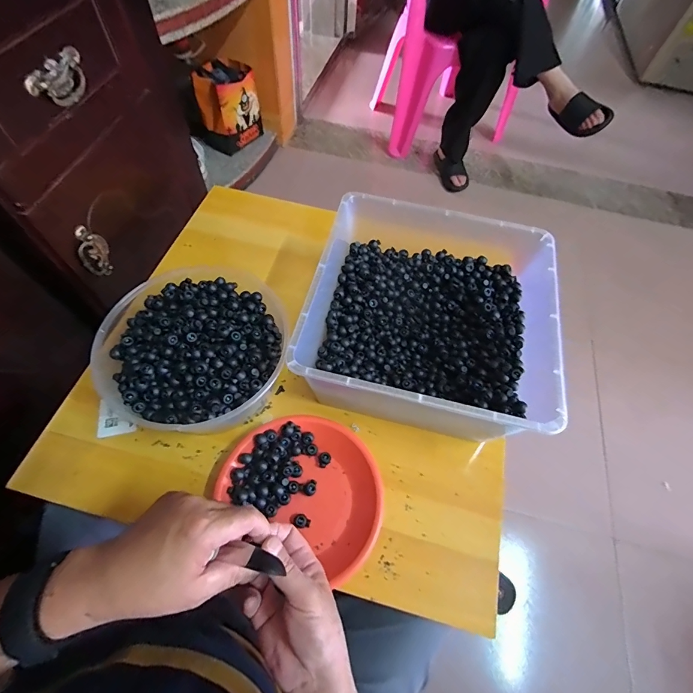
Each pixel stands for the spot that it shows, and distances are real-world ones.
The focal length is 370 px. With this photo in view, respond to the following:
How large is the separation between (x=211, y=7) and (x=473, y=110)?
0.873 meters

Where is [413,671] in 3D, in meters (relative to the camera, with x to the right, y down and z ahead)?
(0.075, 0.362, 0.408)

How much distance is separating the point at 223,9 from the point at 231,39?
11.27 inches

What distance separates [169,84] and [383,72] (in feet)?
4.112

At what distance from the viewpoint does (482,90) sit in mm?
1241

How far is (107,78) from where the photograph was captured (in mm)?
498

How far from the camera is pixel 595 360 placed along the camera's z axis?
44.44 inches

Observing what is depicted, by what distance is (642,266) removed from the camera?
1.257 meters

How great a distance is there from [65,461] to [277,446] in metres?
0.266

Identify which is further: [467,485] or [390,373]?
[390,373]

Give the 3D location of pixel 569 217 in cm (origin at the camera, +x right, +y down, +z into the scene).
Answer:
(82.6, -47.8, 135.4)

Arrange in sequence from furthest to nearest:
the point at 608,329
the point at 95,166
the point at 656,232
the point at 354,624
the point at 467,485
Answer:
the point at 656,232
the point at 608,329
the point at 95,166
the point at 467,485
the point at 354,624

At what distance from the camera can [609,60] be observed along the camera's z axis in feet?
6.567

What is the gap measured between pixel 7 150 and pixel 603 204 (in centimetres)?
168.7

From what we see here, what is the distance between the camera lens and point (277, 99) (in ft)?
4.553

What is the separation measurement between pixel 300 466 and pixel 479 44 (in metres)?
1.411

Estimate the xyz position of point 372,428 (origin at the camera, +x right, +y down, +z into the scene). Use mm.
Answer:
(36, 113, 503)

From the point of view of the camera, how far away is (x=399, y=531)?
440mm

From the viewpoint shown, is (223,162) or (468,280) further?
(223,162)

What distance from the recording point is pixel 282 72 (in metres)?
1.363

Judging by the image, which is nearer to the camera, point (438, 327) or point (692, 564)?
point (438, 327)

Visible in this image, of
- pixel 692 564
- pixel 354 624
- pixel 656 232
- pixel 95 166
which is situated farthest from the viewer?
pixel 656 232

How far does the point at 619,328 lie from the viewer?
116.6cm
